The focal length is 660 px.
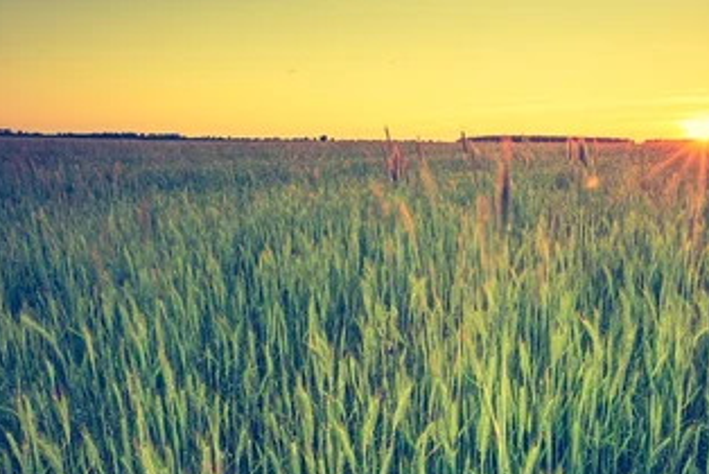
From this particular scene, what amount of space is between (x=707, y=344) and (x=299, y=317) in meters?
1.57

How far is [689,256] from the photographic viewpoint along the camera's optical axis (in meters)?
2.72

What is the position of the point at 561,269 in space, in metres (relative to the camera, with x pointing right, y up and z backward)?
(0.91, -0.14, -2.81)

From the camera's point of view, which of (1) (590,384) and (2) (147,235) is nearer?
(1) (590,384)

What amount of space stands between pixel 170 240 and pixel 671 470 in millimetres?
3697

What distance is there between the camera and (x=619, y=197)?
5.33 meters

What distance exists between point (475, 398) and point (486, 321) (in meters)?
0.58

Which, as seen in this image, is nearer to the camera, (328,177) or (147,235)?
(147,235)

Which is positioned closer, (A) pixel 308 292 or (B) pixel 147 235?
(A) pixel 308 292

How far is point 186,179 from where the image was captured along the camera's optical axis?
460 inches

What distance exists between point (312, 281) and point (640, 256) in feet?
4.89

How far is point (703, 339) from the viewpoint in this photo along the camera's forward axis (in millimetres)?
1955

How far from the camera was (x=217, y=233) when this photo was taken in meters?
4.51

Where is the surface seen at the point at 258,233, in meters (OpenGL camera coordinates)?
(-0.60, 0.01, -4.52)

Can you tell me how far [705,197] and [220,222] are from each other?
369 cm

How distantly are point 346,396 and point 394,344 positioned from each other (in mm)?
291

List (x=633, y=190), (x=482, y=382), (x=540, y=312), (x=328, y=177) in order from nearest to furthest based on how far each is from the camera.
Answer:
(x=482, y=382) < (x=540, y=312) < (x=633, y=190) < (x=328, y=177)

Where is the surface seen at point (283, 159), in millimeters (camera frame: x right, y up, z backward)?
(-1714, 1950, -17855)

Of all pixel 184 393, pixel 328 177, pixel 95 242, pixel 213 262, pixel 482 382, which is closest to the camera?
pixel 482 382

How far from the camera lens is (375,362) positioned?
2.17m

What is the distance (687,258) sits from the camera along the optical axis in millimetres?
2716

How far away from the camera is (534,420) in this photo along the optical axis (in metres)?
1.59

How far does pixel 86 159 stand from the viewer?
17184 mm
